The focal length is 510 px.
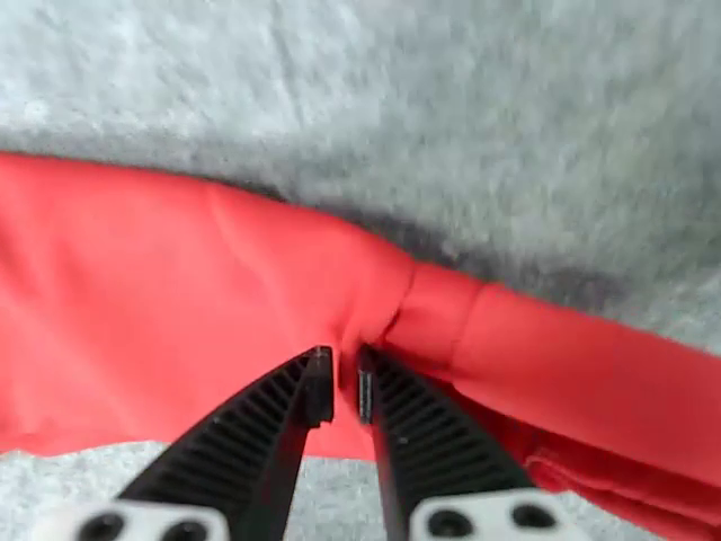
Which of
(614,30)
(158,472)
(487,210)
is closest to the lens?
(158,472)

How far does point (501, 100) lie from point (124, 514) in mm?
120

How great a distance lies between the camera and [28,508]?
23.0 centimetres

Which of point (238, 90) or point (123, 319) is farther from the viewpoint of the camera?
point (123, 319)

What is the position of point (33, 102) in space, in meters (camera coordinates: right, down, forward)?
(-0.085, -0.044, 0.138)

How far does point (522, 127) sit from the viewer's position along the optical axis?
13.4 cm

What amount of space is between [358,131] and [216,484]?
92 mm

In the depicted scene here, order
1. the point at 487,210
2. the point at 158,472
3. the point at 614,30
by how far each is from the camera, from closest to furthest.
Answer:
the point at 158,472, the point at 614,30, the point at 487,210

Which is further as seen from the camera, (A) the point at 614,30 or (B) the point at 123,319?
(B) the point at 123,319

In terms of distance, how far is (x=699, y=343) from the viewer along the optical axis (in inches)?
6.47

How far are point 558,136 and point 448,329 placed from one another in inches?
2.34

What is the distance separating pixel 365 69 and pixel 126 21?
0.197ft

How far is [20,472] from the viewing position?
0.217 metres

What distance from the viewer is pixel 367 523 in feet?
0.730

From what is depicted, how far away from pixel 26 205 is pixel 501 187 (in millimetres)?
131

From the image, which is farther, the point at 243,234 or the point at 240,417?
the point at 243,234

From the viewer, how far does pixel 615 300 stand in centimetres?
15.8

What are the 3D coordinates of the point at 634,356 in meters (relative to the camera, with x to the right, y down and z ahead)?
(0.061, 0.019, 0.109)

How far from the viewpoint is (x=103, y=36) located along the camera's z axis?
5.08 inches

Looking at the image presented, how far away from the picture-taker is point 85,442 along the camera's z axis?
188 mm

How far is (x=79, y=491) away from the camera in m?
0.222

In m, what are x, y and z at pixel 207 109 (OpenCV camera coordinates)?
(-0.037, -0.041, 0.136)

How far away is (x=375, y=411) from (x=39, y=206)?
0.351 feet
